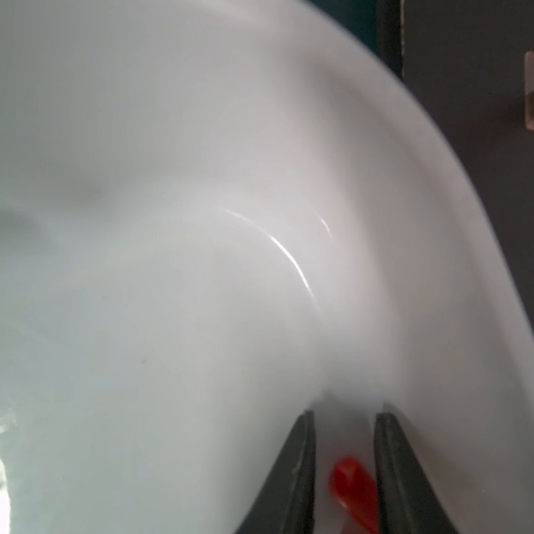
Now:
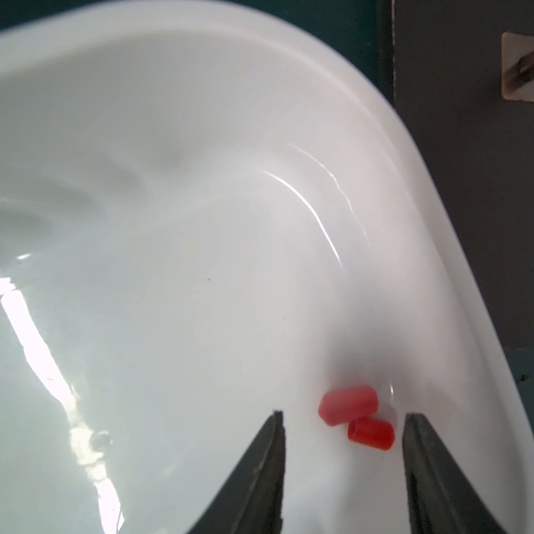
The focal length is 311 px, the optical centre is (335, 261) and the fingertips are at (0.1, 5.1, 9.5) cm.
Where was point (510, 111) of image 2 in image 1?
[533, 143]
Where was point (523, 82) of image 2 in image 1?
out of view
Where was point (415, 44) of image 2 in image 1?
[431, 55]
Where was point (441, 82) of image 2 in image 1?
[460, 104]
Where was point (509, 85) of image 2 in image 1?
[533, 113]
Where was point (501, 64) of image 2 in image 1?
[524, 88]
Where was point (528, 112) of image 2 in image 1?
out of view
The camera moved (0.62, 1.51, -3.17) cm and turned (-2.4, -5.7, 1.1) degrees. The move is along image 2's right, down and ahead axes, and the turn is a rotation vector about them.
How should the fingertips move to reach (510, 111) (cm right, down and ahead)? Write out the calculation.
Match in image 1: (533, 143)
Lens distortion: small
Without the rotation = (533, 143) rotated by (2.4, 5.7, -1.1) degrees = (581, 114)
Shift in x = 581 - 510 = 71 px
Pixels from centre = 581 - 335 = 246 px
Depth = (focal length * move right - pixels from centre * move ahead) / shift = (311 * 0.62 - 246 * (-3.17)) / 71 = (192.82 - (-779.82)) / 71 = 972.64 / 71 = 13.7 cm
Right of the camera ≈ 7.7 cm
Down from the camera ≈ -6.1 cm
Offset = (right, down, depth) - fingertips = (7.7, -6.1, 13.7) - (0.1, 5.1, 9.5) = (7.6, -11.2, 4.2) cm
Between the fingers? no
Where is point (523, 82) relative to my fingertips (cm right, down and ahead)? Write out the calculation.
Match in image 1: out of view, so can't triangulate
Estimated depth ≈ 13.7 cm
Right of the camera ≈ 8.3 cm
Down from the camera ≈ -7.4 cm
Offset = (right, down, depth) - fingertips = (8.3, -7.4, 13.7) - (0.1, 5.1, 9.5) = (8.2, -12.5, 4.2) cm
Between the fingers? no
